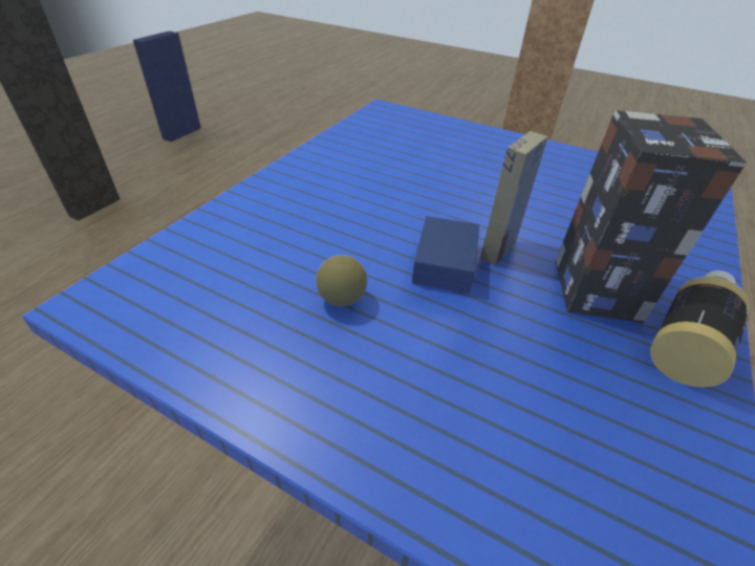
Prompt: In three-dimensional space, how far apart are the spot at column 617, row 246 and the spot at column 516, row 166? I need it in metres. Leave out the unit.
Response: 0.131

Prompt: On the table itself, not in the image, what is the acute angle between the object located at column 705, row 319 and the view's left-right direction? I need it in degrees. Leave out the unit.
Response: 50

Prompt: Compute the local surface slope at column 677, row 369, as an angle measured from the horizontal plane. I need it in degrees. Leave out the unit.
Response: 90

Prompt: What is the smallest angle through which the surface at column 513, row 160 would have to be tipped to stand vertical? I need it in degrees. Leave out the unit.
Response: 0

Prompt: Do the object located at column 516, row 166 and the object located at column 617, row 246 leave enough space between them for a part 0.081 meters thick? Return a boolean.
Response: false

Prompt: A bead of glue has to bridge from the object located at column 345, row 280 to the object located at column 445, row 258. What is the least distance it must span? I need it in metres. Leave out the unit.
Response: 0.058

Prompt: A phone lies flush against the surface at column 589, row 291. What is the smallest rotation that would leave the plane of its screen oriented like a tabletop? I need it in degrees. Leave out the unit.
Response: 90

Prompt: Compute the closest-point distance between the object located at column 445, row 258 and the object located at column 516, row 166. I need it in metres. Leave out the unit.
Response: 0.008

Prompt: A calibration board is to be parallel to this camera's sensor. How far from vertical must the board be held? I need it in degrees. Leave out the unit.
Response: 42

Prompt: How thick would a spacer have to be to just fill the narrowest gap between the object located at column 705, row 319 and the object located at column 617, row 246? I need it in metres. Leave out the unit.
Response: 0.013

